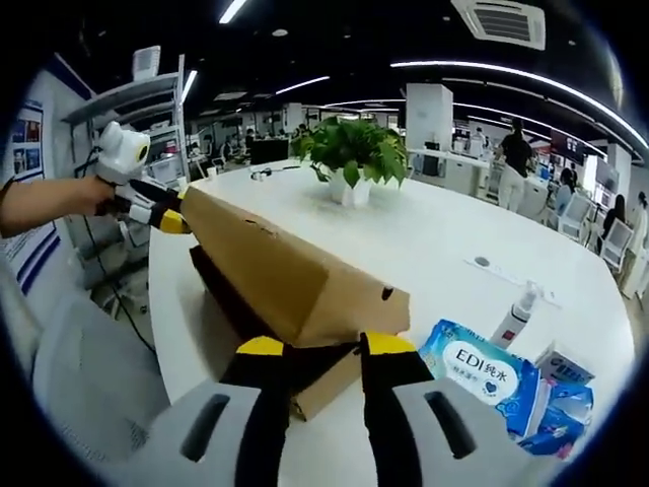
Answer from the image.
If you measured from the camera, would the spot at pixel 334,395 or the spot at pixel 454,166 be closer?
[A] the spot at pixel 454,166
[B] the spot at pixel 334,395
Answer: B
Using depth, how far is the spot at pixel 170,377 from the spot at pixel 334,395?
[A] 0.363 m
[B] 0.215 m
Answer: B
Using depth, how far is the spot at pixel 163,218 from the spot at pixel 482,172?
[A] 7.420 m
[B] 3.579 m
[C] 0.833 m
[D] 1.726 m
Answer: B
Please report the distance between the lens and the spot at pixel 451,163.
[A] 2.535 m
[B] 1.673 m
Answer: A
